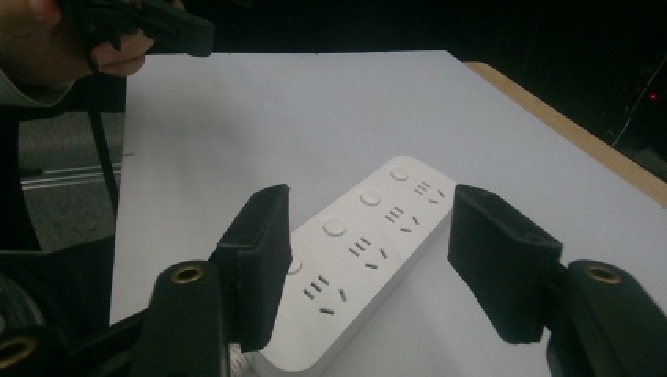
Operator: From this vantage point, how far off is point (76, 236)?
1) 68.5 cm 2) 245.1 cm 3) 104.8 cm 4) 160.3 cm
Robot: 3
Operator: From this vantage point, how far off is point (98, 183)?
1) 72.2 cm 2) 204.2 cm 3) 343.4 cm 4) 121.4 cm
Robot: 4
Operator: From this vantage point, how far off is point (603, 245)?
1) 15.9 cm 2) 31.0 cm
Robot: 2
